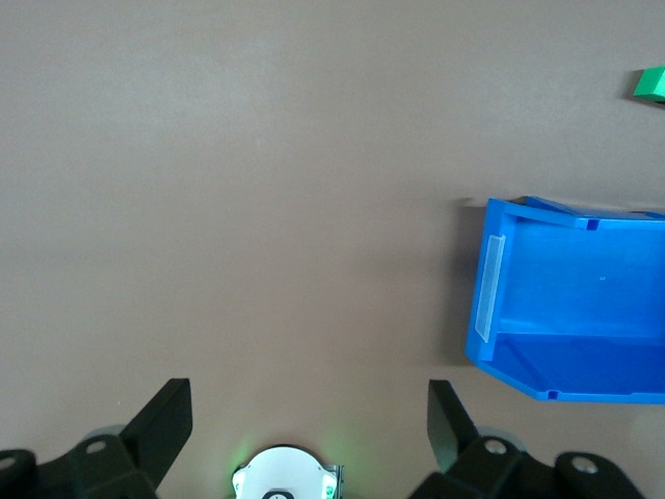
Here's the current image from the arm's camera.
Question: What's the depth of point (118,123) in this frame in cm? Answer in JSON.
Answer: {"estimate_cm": 56.1}

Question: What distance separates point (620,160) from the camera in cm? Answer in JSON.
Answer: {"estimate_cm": 56.6}

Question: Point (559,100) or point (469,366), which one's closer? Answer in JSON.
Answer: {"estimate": "point (559,100)"}

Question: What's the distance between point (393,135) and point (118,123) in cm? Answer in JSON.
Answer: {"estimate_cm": 38.5}

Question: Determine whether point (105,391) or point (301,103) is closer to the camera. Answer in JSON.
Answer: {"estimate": "point (301,103)"}

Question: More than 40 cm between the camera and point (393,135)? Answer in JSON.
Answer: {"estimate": true}

